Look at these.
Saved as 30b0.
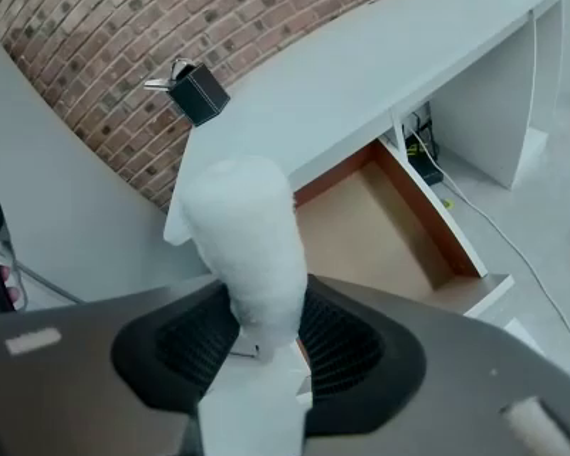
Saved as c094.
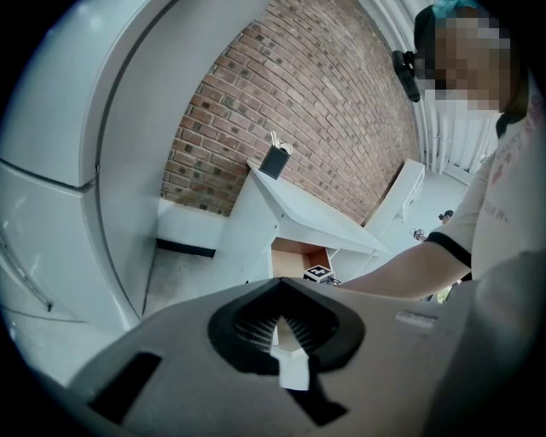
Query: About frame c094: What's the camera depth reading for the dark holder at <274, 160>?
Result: 497 mm
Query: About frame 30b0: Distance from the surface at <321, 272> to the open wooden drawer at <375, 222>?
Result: 143 mm
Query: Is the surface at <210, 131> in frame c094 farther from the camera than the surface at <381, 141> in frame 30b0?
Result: yep
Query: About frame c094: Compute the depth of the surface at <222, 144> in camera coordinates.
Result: 589 mm
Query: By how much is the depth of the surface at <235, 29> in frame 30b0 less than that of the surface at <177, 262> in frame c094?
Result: 212 mm
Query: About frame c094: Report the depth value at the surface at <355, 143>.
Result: 890 mm
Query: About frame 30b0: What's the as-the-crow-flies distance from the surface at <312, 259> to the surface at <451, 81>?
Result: 827 mm
